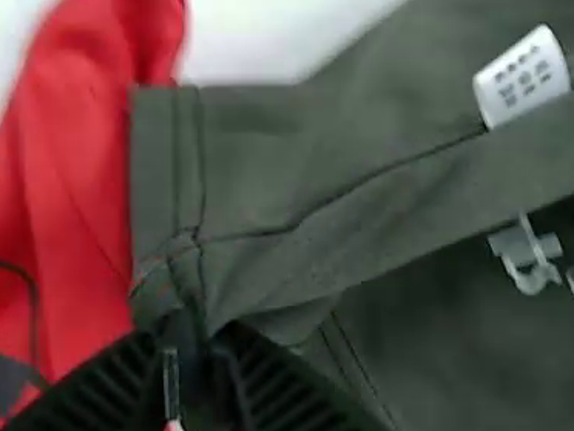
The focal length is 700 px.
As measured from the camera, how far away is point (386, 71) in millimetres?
204

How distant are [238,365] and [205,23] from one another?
0.506 ft

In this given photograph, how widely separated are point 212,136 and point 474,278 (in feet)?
0.306

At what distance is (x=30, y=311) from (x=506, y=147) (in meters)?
0.165

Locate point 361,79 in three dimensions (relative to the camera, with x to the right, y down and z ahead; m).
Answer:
(0.022, -0.039, 0.206)

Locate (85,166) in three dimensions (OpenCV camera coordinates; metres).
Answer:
(-0.058, -0.014, 0.199)

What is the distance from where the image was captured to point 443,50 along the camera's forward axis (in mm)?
205

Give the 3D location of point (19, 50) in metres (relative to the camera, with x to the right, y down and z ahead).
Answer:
(-0.096, -0.060, 0.247)

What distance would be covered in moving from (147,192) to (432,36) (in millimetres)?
95

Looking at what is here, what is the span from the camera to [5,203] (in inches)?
8.76

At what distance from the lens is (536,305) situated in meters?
0.221

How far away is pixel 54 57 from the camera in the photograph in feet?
0.638

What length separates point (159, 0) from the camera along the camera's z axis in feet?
0.669

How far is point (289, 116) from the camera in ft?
0.677

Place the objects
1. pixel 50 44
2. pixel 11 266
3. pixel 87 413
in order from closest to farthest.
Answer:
1. pixel 87 413
2. pixel 50 44
3. pixel 11 266

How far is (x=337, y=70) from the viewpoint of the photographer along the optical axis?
0.220 m

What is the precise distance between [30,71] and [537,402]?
0.595 feet

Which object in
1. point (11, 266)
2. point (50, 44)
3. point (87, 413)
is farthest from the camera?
point (11, 266)

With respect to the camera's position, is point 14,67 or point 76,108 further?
point 14,67

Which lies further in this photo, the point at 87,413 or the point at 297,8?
the point at 297,8

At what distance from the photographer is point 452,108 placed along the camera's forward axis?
0.192 meters

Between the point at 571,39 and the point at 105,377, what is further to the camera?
the point at 571,39
